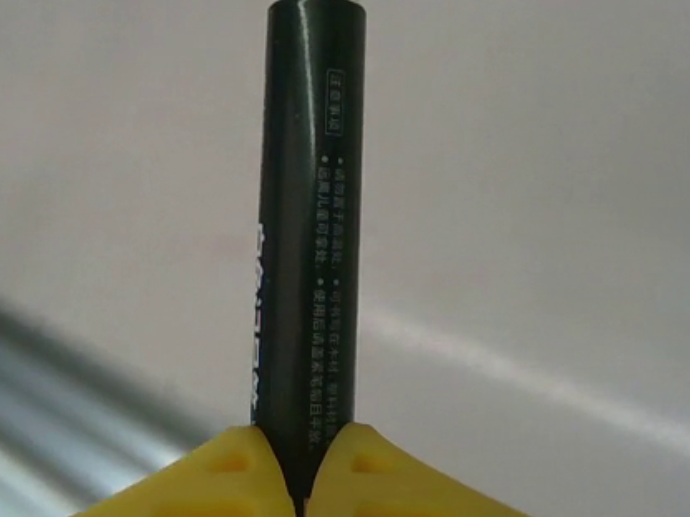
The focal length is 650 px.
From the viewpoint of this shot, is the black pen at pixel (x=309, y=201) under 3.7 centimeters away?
no
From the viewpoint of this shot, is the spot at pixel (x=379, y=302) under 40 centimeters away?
yes
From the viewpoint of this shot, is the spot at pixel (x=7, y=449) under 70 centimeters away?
yes
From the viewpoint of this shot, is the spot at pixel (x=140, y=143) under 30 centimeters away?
yes
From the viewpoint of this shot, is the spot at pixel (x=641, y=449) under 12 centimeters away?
no
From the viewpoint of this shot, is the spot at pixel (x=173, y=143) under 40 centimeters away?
yes
